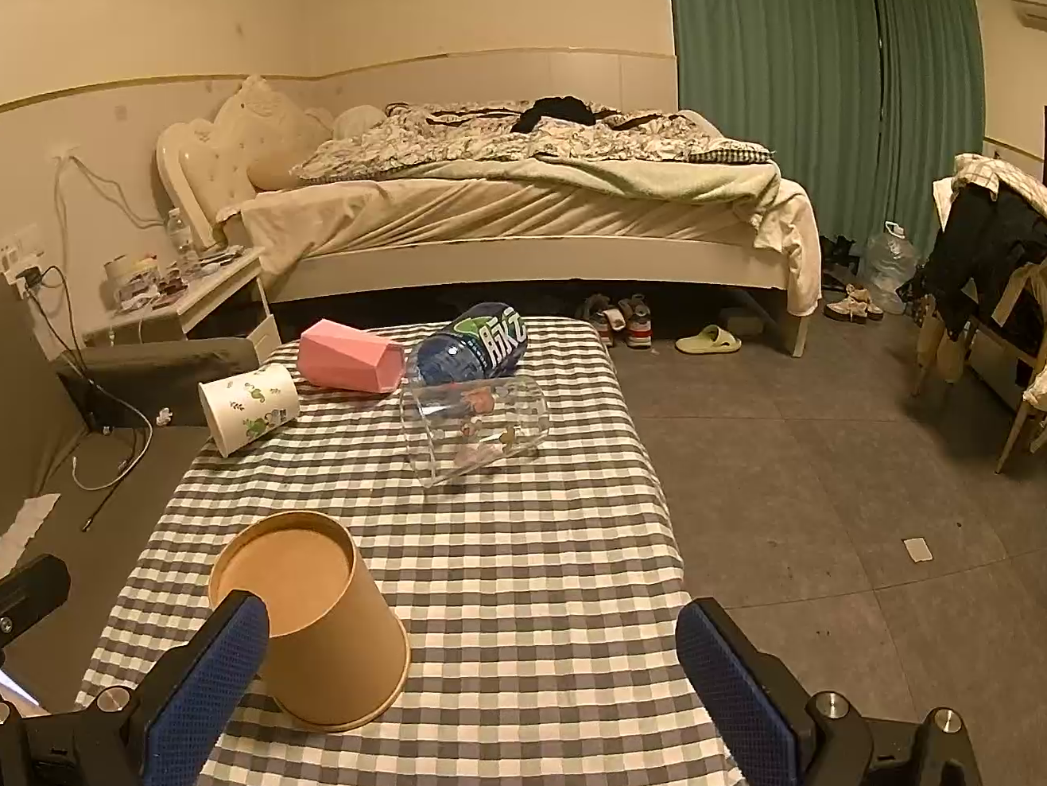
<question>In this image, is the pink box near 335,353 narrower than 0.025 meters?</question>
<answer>Nope</answer>
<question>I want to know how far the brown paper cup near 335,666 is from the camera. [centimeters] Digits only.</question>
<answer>20</answer>
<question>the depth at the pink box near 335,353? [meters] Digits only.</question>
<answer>0.44</answer>
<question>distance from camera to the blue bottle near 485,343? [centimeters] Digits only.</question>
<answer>41</answer>
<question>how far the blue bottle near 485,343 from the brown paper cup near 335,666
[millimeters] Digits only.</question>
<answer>295</answer>
